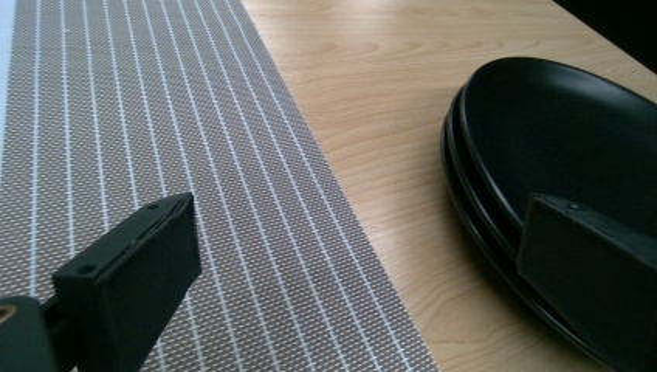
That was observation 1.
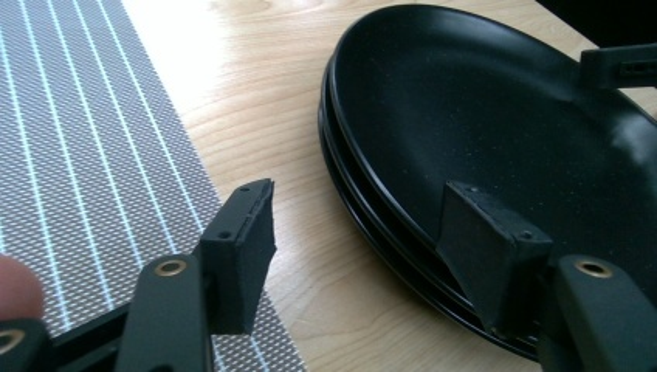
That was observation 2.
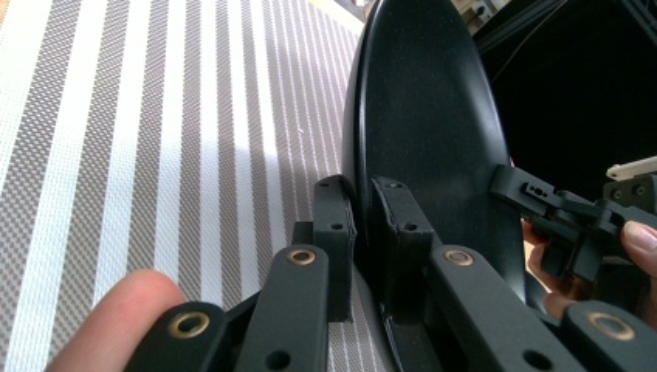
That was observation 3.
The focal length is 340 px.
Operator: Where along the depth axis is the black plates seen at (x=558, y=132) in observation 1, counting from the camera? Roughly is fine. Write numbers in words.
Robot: twenty-three centimetres
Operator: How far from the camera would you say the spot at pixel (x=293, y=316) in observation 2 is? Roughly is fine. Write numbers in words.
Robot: thirteen centimetres
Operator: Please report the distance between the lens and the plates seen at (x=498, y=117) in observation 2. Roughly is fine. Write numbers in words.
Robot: twenty-one centimetres
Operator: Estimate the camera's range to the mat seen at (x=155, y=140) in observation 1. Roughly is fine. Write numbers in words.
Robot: eighteen centimetres
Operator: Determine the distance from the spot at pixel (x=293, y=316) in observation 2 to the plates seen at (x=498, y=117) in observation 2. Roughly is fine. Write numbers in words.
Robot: seventeen centimetres
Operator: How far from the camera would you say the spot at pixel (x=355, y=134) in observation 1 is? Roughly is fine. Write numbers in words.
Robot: twenty-two centimetres
